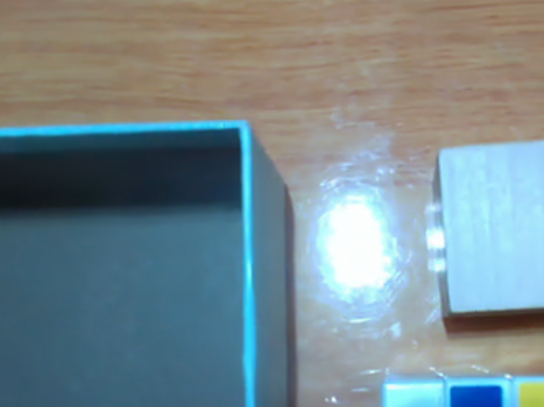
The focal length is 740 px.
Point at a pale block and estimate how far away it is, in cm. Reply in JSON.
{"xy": [523, 189], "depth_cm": 22.0}
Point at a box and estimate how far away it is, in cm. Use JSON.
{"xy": [58, 273], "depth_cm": 26.9}
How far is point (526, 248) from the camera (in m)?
0.22
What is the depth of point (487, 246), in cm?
21.9
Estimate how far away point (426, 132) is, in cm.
27.3
